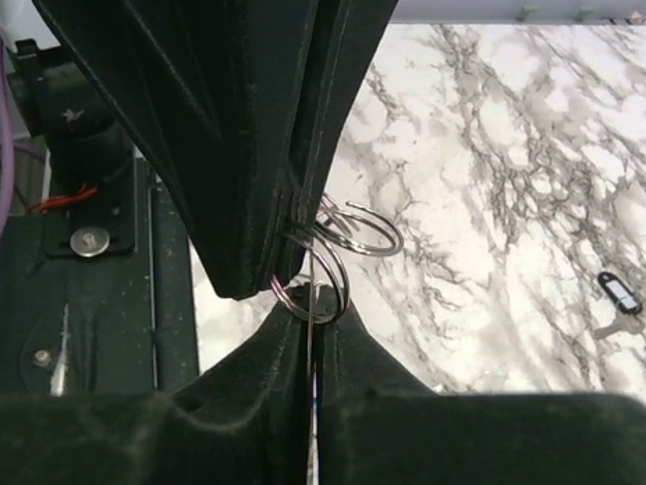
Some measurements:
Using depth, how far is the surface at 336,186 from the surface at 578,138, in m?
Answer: 0.302
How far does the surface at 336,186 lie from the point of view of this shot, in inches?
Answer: 20.8
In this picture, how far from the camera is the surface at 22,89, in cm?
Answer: 38.2
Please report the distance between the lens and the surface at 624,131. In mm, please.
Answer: 632
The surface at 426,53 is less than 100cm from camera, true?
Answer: Yes.
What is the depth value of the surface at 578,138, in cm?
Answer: 61.5
